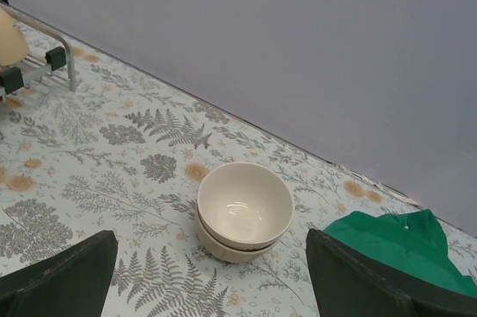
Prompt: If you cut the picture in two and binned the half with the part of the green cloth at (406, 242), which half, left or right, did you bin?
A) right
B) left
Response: A)

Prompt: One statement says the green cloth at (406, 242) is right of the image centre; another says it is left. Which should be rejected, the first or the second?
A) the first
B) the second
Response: B)

